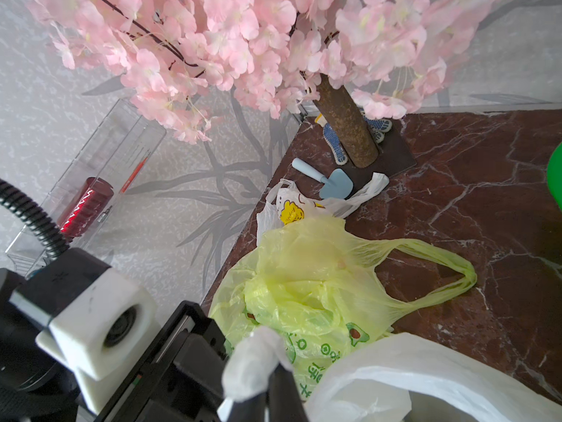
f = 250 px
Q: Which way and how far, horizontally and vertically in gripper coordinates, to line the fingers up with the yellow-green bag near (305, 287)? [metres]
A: 0.068 metres right / 0.217 metres down.
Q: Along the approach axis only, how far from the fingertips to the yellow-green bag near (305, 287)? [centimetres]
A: About 26.1 centimetres.
